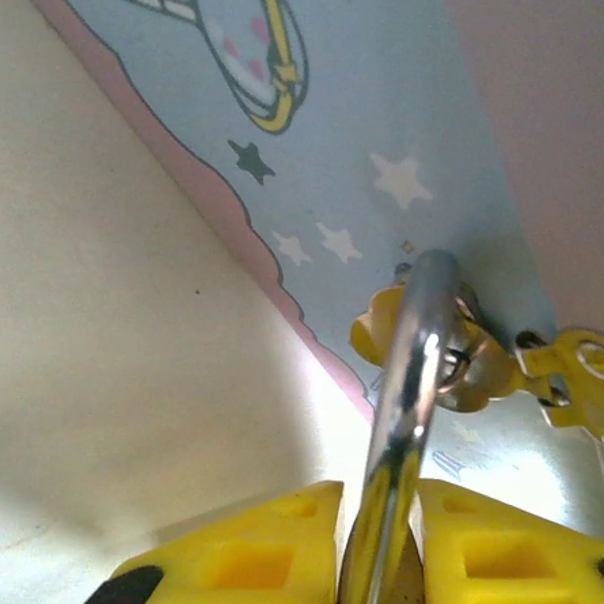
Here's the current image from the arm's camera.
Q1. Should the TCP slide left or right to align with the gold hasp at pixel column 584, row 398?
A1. Right

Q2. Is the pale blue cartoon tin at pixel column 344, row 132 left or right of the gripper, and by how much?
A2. Left 0.4 cm

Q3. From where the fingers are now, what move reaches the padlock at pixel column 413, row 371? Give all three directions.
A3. Right 0.3 cm, then up 4.2 cm, then back 2.2 cm

